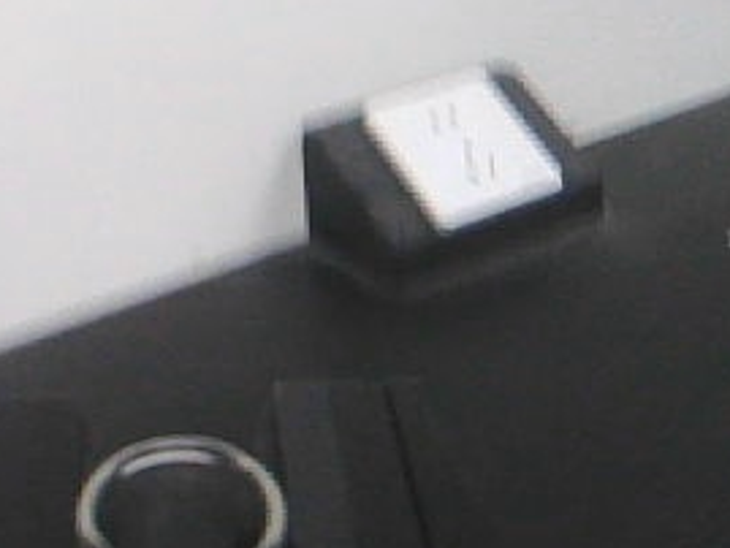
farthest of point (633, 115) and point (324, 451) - point (633, 115)
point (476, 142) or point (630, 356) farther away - point (476, 142)
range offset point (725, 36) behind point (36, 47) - 0.29 m
